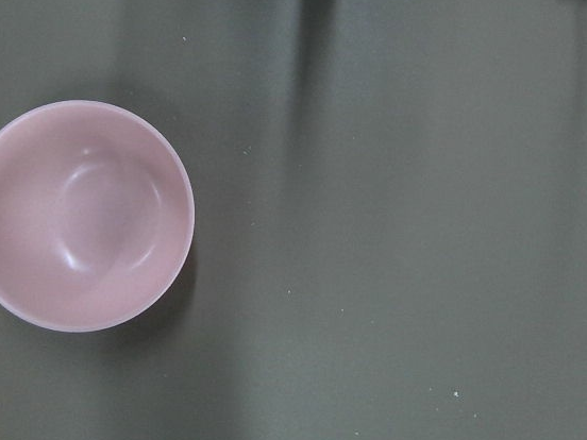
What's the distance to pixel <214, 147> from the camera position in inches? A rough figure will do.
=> 14 inches
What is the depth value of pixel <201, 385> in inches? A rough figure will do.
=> 13 inches
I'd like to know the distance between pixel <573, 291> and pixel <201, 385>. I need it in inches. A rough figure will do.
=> 11 inches
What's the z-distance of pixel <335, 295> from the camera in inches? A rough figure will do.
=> 14 inches
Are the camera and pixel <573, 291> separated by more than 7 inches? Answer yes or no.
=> yes
